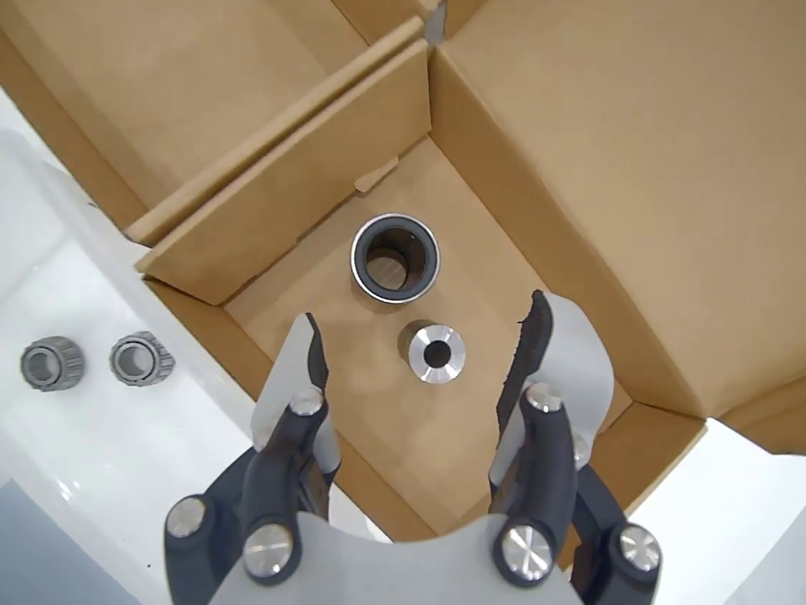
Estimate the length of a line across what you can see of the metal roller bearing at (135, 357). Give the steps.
Actual size ~ 3.8 cm
Opposite edges: (120, 339), (158, 382)
Size in pixels = sqrt((158 - 120)**2 + (382 - 339)**2) = 57 px
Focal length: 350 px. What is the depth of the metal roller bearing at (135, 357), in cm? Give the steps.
Depth = focal length * actual size / size in pixels = 350 * 3.8 / 57 = 23.3 cm
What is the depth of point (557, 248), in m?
0.232
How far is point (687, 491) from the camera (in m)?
0.308
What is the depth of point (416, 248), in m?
0.211
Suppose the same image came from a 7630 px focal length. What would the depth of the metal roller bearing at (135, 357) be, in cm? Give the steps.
Depth = focal length * actual size / size in pixels = 7630 * 3.8 / 57 = 508.7 cm
